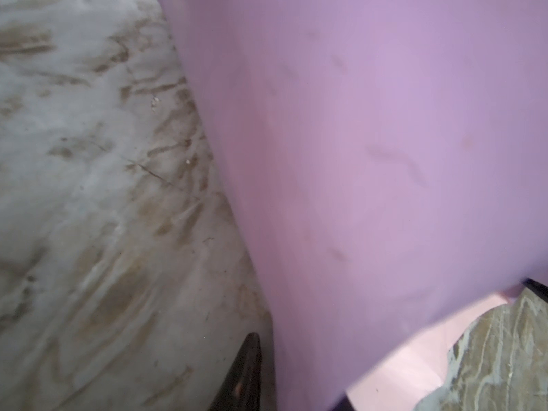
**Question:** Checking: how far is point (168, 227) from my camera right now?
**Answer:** 96 millimeters

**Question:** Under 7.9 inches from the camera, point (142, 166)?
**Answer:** yes

